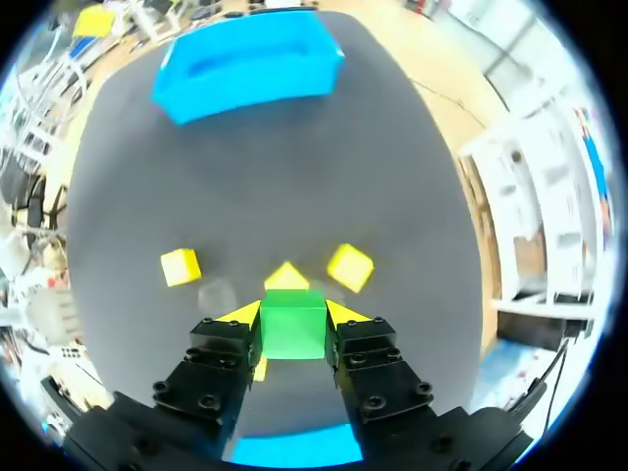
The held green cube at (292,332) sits 0.109 m from the camera.
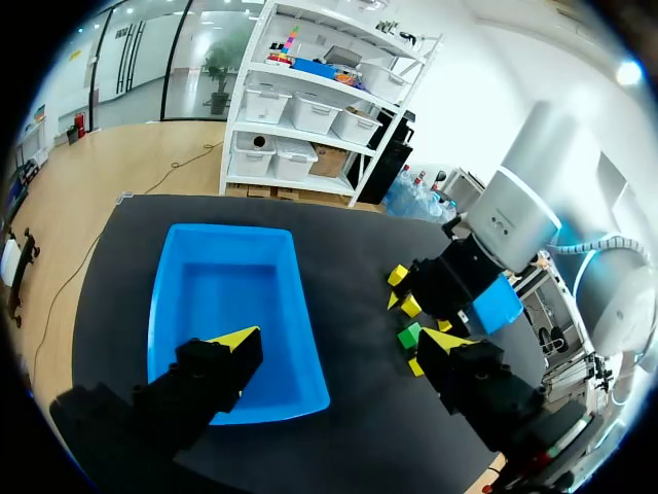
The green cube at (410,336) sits 0.309 m from the camera.
